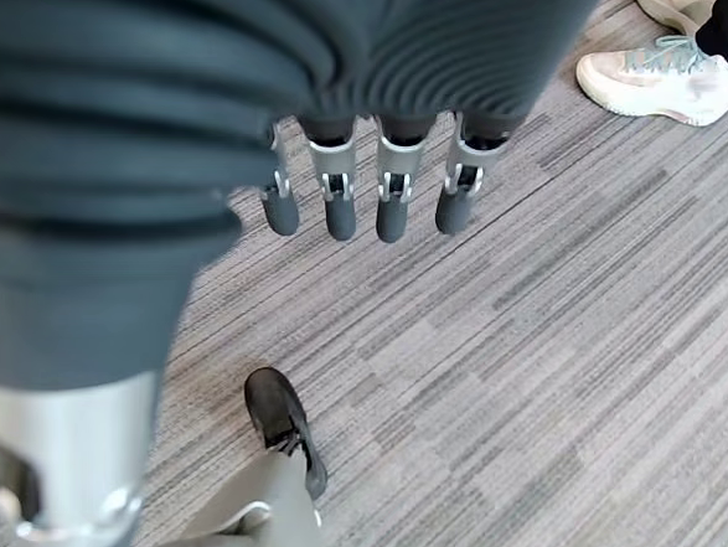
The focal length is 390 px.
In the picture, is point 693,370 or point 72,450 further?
point 693,370

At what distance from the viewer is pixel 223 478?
47.4cm

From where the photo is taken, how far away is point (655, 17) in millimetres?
760

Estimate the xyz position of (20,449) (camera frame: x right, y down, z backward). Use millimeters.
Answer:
(-73, 38, -80)

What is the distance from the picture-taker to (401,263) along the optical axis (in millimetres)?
586

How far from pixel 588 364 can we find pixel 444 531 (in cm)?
29.6

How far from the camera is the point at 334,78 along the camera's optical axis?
5.8 centimetres

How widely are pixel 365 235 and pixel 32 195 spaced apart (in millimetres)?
560

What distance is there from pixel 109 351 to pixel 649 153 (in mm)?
812

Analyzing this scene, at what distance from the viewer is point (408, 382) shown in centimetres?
52.7

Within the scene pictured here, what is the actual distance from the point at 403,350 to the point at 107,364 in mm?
484

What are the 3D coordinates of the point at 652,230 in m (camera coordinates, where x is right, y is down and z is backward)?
(0.443, -0.066, -0.615)

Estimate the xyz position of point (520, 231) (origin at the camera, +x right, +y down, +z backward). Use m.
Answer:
(0.240, -0.064, -0.613)

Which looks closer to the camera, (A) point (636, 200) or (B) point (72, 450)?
(B) point (72, 450)

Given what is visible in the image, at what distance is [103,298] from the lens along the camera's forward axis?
66 mm

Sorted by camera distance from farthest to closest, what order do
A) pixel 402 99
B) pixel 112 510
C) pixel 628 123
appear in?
pixel 628 123
pixel 112 510
pixel 402 99

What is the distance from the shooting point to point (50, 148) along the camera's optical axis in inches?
1.58

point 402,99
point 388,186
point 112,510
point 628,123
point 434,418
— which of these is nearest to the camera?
point 402,99

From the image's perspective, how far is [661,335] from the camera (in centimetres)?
56.2

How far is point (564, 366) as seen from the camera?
54.5 centimetres

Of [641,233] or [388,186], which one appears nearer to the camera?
[388,186]

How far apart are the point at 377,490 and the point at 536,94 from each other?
1.687 ft

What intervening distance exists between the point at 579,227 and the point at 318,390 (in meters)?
0.465
